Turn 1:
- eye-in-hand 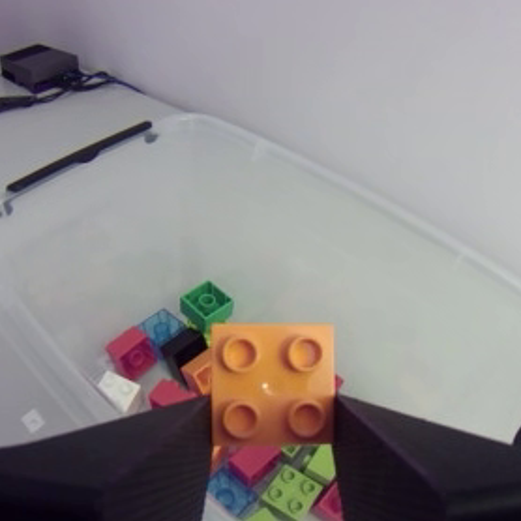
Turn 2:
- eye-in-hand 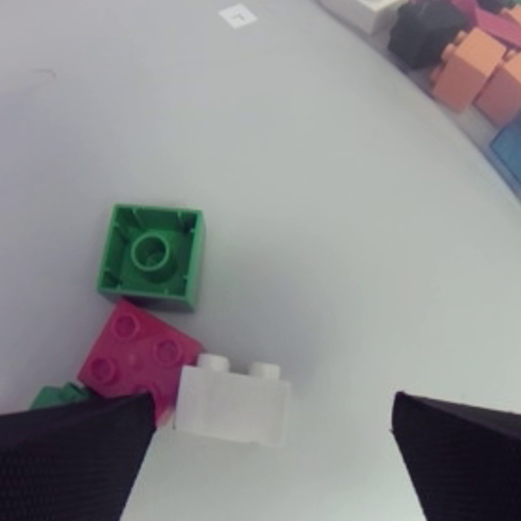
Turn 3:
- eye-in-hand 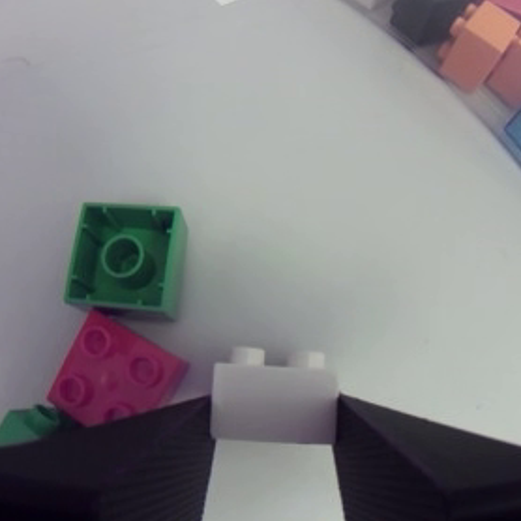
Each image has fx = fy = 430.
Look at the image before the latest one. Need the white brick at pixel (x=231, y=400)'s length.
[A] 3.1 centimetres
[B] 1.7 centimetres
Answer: [A]
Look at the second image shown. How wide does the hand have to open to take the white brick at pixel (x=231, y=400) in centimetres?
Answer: 2.0 centimetres
